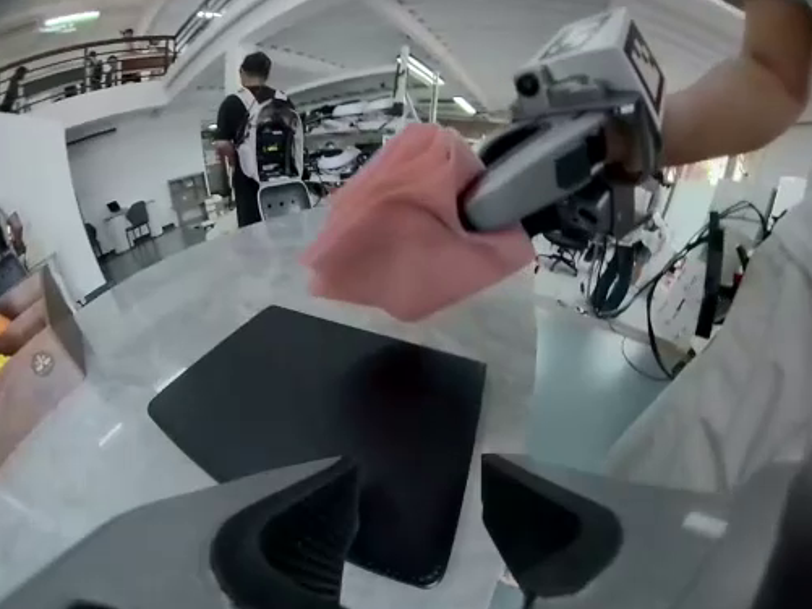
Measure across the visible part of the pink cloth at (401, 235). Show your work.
Actual size ~ 8.3 cm
Edge pixels: (361, 170), (445, 305)
Size in the image = sqrt((445 - 361)**2 + (305 - 170)**2) = 159 px
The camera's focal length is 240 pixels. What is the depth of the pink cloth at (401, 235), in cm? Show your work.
Depth = focal length * actual size / size in the image = 240 * 8.3 / 159 = 12.5 cm
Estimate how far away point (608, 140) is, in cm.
9.4
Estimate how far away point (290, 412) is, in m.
0.151
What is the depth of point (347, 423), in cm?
15.0
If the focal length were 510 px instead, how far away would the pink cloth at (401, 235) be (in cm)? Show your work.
Depth = focal length * actual size / size in the image = 510 * 8.3 / 159 = 26.6 cm
